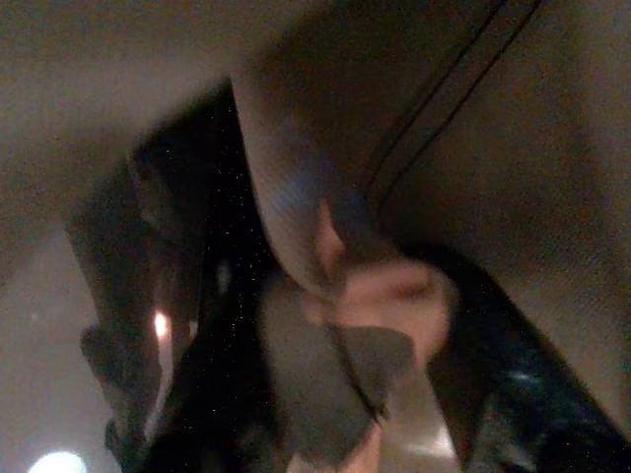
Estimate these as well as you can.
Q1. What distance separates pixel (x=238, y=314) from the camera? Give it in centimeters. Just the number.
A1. 6.5

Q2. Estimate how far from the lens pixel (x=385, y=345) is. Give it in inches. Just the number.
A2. 2.6

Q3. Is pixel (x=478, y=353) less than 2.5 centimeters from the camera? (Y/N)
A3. N

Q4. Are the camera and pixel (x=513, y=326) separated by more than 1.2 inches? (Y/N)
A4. Y

